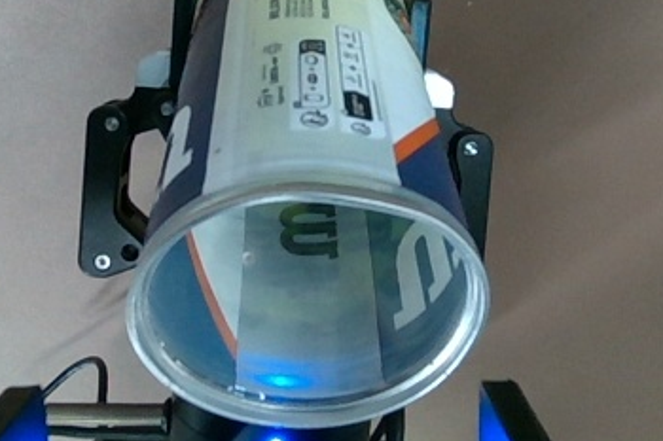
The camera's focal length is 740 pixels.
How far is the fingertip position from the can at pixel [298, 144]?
The fingertips are 0.060 m from the can at pixel [298, 144].
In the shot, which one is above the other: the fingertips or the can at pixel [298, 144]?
The can at pixel [298, 144] appears above the fingertips in the shot.
